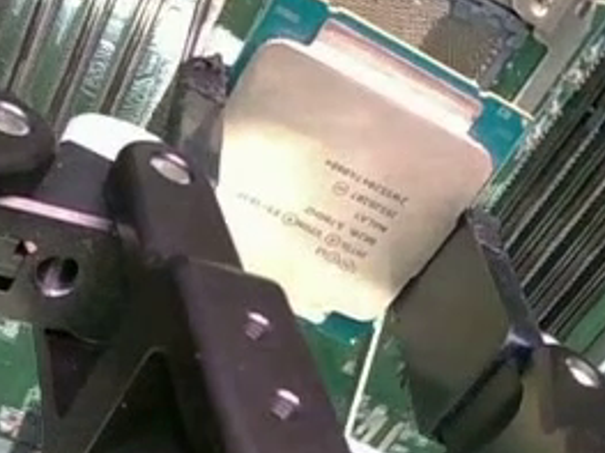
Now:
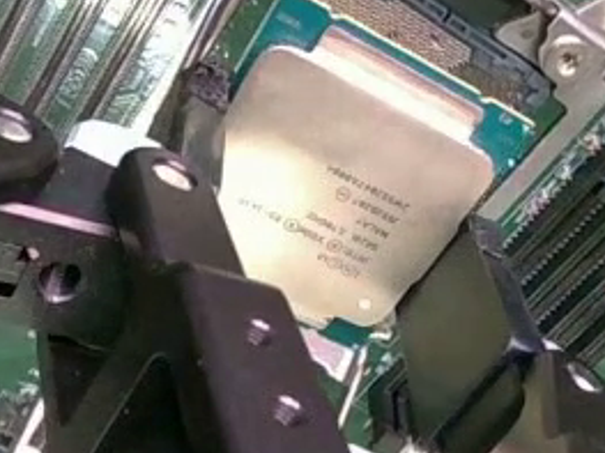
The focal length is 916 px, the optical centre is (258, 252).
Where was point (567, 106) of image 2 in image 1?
[546, 45]
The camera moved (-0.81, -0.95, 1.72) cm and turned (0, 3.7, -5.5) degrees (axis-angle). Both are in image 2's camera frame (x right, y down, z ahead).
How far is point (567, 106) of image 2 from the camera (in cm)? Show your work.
Match in image 1: (546, 45)
Lens distortion: small
Corrected for the turn = (546, 45) rotated by (0, -3.7, 5.5) degrees = (500, 74)
Disparity in x = 500 - 567 = -67 px
Pixels from centre = 500 - 258 = 242 px
Depth = (focal length * move right - pixels from centre * move ahead) / disparity = (916 * (-0.81) - 242 * 1.72) / (-67) = (-741.96 - 416.24) / (-67) = -1158.2 / (-67) = 17.3 cm
